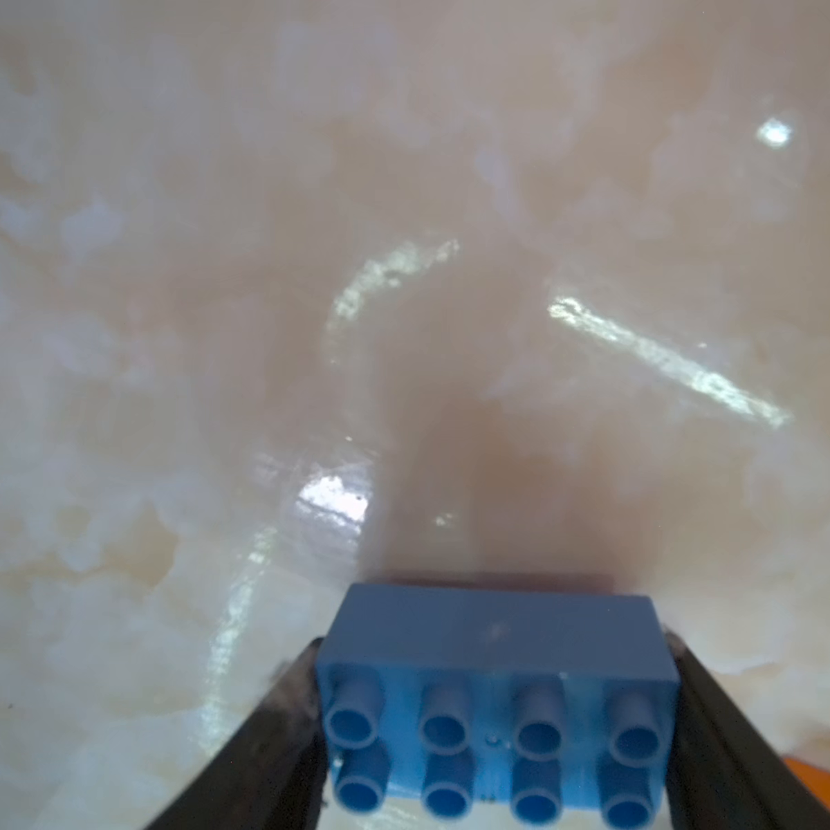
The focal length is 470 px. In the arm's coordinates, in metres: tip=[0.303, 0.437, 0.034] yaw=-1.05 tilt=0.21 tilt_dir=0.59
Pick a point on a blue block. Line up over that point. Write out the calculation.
Blue block: at (492, 696)
Spot straight below the gripper: (485, 674)
Gap right in the picture ~ 0.001 m
Gap up in the picture ~ 0.008 m, after correcting for the viewing angle (in raw pixels, the point is below the landing spot)
Picture right, in the arm's axes = (cos(yaw), sin(yaw)) = (cos(-1.05), sin(-1.05)) = (0.498, -0.867)
Picture up, in the arm's axes = (-sin(yaw), cos(yaw)) = (0.867, 0.498)
Move = gap right * picture right + gap up * picture up = 0.001 * (0.498, -0.867) + 0.008 * (0.867, 0.498) = (0.007, 0.003) m
Target = tip + move = (0.303, 0.437) + (0.007, 0.003) = (0.310, 0.440) m
Length of the move = sqrt(0.007**2 + 0.003**2) = 0.008 m
Already lined up (within 0.02 m)? 0.008 < 0.02, so yes
